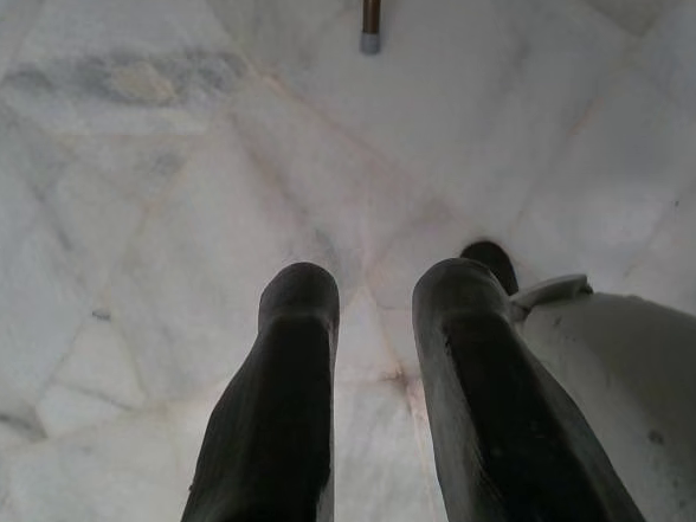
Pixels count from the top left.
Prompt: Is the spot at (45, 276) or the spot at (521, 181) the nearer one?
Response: the spot at (521, 181)

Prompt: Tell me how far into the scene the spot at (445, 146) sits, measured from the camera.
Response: roughly 23.4 inches

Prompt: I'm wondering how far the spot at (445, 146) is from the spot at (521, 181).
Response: roughly 4.0 inches

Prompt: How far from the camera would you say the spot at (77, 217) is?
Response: roughly 27.1 inches

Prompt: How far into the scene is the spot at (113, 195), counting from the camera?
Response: roughly 26.5 inches

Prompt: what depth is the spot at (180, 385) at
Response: roughly 26.9 inches

